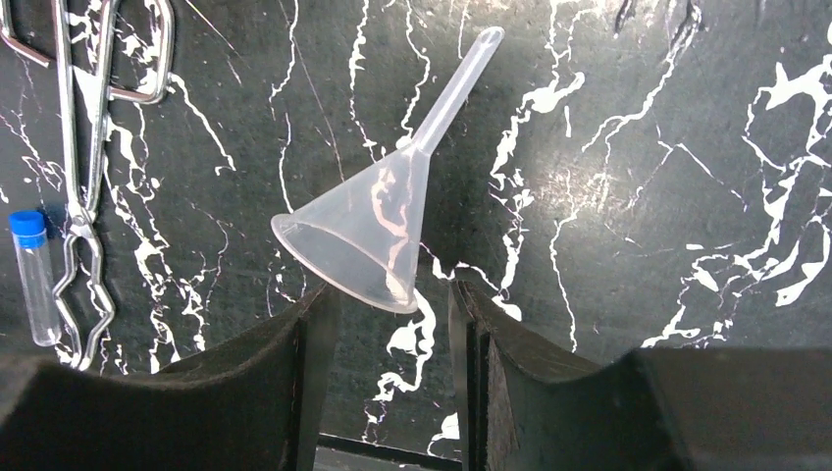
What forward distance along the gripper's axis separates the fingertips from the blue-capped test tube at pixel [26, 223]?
About 6.1 cm along the axis.

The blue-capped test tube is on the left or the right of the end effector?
Left.

